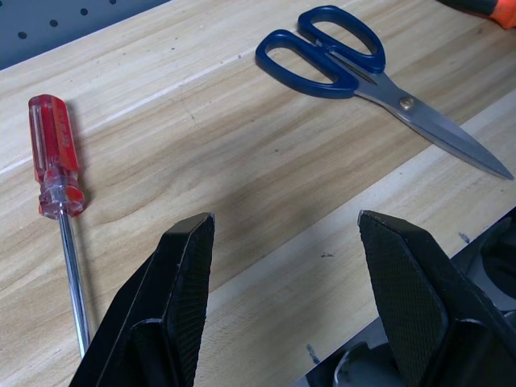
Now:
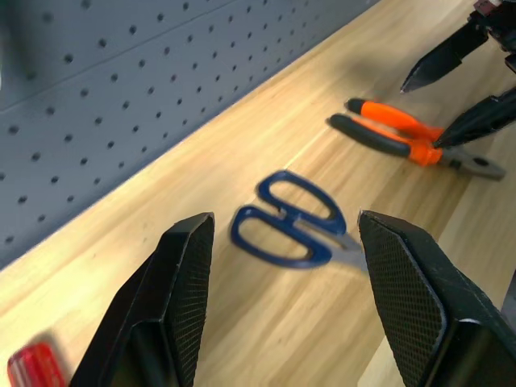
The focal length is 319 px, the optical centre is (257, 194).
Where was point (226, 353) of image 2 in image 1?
[220, 148]
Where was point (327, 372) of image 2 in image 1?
[317, 186]
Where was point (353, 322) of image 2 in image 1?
[362, 152]
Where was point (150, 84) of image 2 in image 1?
out of view
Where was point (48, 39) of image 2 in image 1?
out of view
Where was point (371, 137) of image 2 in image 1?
out of view
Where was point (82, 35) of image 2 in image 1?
out of view
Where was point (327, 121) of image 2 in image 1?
out of view
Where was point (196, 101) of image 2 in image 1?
out of view
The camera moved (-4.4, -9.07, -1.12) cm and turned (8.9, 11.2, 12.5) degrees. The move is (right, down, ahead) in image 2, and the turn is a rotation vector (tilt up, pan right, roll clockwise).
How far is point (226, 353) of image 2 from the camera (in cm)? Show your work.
In image 1: (220, 148)
Lens distortion: small
With the camera's turn undone = (220, 148) rotated by (-8.9, -11.2, -12.5) degrees = (151, 213)
Shift in y = 213 - 353 = -140 px
Pixels from centre = 213 - 194 = 19 px
Depth = (focal length * move down - pixels from centre * move ahead) / shift = (319 * (-9.07) - 19 * (-1.12)) / (-140) = (-2893.33 - (-21.28)) / (-140) = -2872.05 / (-140) = 20.5 cm
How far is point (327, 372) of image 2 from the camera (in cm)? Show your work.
In image 1: (317, 186)
Lens distortion: small
With the camera's turn undone = (317, 186) rotated by (-8.9, -11.2, -12.5) degrees = (257, 229)
Shift in y = 229 - 372 = -143 px
Pixels from centre = 229 - 194 = 35 px
Depth = (focal length * move down - pixels from centre * move ahead) / shift = (319 * (-9.07) - 35 * (-1.12)) / (-143) = (-2893.33 - (-39.2)) / (-143) = -2854.13 / (-143) = 20.0 cm
